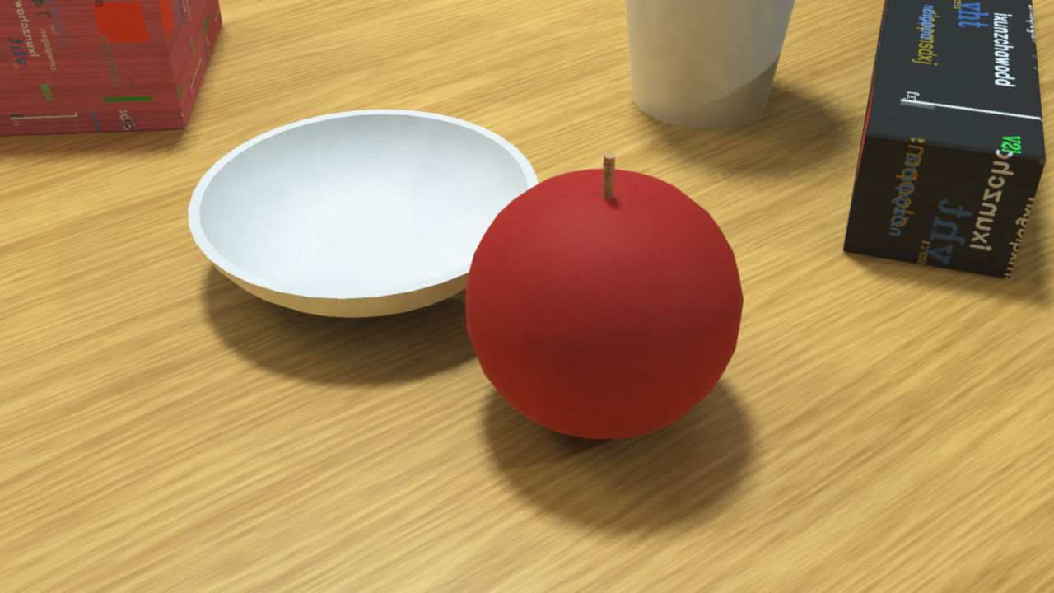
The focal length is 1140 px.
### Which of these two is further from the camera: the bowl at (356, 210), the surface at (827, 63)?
surface at (827, 63)

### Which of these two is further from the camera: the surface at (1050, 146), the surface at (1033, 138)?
surface at (1050, 146)

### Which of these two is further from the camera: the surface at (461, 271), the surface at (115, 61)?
surface at (115, 61)

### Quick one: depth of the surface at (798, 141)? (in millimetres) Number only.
385

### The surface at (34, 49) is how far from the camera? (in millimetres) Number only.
372

